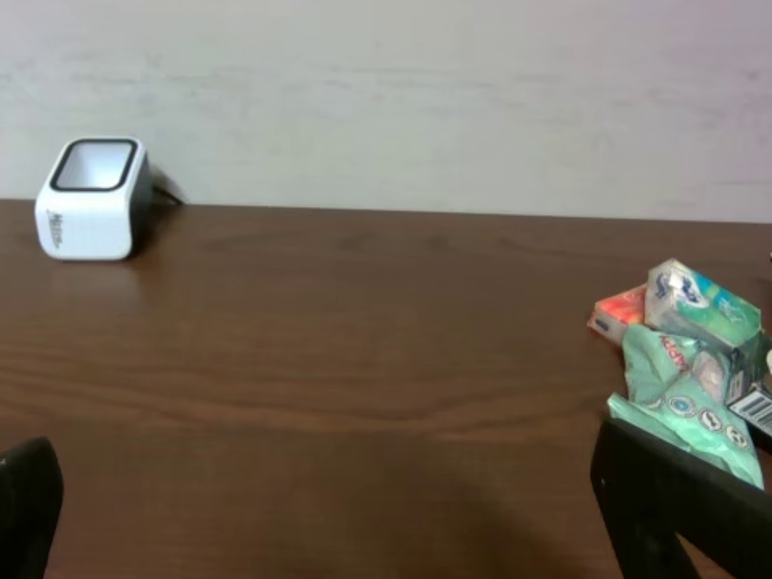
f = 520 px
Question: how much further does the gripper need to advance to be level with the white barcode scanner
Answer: 15.1 in

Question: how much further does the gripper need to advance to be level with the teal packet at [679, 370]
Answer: 7.6 in

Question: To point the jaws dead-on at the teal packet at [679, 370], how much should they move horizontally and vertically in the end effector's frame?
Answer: 8.6 in to the right; 4.1 in down

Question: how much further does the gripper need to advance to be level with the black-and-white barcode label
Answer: 6.1 in

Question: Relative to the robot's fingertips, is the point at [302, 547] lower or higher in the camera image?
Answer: lower

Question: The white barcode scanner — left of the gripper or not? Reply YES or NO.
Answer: YES

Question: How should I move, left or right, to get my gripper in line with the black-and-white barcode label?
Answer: right

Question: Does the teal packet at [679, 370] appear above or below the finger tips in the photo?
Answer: above

